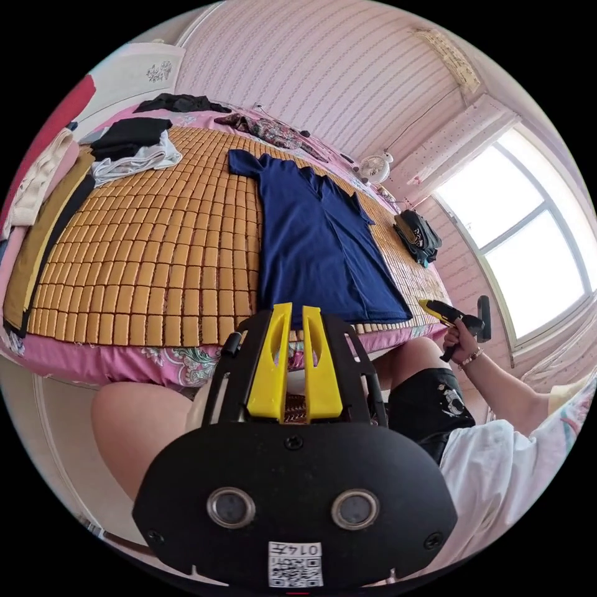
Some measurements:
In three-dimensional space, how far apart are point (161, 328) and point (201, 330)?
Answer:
About 2.1 in
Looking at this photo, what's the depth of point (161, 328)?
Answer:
About 6.9 in
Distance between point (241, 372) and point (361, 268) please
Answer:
About 17.4 in
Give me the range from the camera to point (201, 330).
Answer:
About 7.9 in
